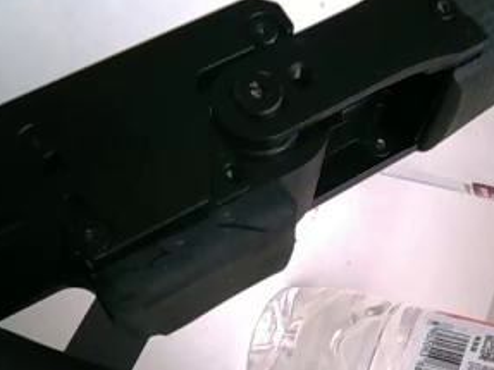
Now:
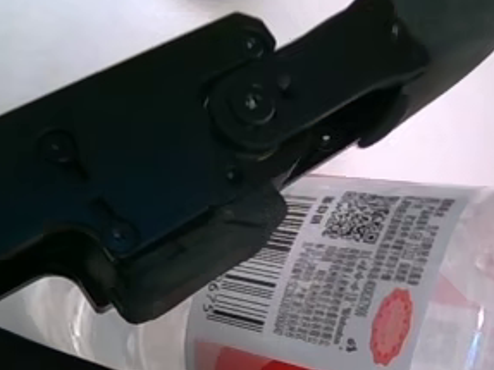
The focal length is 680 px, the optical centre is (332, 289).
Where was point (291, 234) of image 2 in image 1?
[459, 355]
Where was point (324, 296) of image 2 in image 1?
out of view
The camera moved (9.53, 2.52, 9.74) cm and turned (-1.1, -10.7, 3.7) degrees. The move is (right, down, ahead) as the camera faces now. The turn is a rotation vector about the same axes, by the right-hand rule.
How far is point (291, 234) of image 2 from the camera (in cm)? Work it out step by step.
Match in image 1: (459, 355)
Lens distortion: small
With the camera's turn undone = (459, 355) rotated by (1.1, 10.7, -3.7) degrees = (600, 332)
Shift in x = 600 - 291 = 309 px
Pixels from centre = 600 - 332 = 268 px
Depth = (focal length · move right - pixels from centre · move ahead) / shift = (680 · 9.53 - 268 · 9.74) / 309 = (6480.4 - 2610.32) / 309 = 3870.08 / 309 = 12.5 cm
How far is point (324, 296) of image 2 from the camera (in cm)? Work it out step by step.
Match in image 1: out of view, so can't triangulate
Depth ≈ 11.4 cm
